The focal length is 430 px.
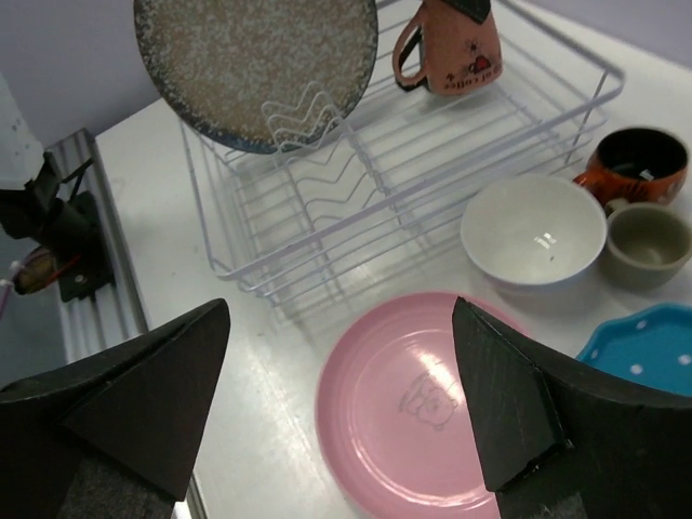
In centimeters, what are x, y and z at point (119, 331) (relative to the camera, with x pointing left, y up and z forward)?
(27.8, -8.7, 49.8)

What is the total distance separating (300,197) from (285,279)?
0.120 m

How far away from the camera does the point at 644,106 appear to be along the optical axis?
0.486 m

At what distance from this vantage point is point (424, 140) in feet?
1.790

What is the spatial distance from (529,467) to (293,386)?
0.350 metres

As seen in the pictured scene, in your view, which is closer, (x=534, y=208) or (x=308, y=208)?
(x=534, y=208)

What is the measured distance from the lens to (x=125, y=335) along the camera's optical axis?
491 millimetres

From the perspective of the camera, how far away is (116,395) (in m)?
0.080

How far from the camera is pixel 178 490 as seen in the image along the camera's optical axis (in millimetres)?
108

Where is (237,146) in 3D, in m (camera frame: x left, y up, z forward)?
(0.152, 0.144, 0.549)

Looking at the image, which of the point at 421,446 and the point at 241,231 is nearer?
the point at 421,446

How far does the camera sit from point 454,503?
1.043 feet

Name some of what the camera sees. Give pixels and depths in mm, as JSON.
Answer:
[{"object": "bowl", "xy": [533, 229], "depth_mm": 404}, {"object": "rack", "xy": [357, 184], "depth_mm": 529}, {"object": "pink plate", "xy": [433, 411], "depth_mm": 362}]

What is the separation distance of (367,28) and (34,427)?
1.812 ft

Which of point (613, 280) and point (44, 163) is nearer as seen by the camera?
point (613, 280)

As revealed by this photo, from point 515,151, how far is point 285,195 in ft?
0.941

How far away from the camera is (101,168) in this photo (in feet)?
2.291

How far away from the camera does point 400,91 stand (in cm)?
60.8
